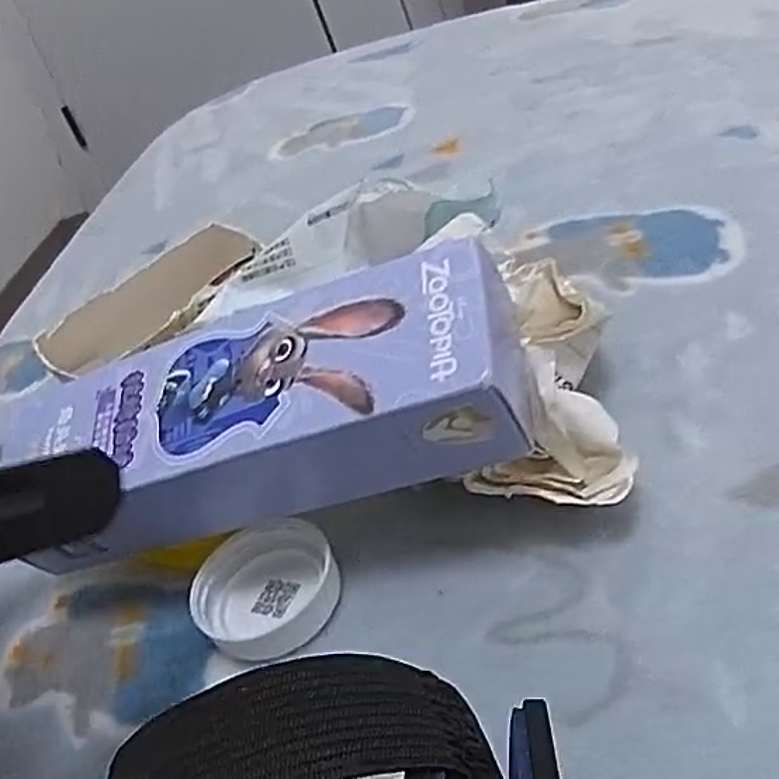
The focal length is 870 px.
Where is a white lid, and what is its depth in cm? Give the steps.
Location: (263, 591)
Endpoints: (198, 625), (334, 557)
Size in pixels = √((334 - 198)² + (625 - 557)²) = 152 px
Physical size ≈ 4.0 cm
Depth = focal length × physical size / size in pixels = 870 × 4.0 / 152 = 22.9 cm
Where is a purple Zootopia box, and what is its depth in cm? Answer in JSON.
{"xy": [388, 376], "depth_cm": 18.0}
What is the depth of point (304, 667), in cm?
11.0
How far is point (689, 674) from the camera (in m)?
0.17
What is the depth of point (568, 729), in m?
0.17
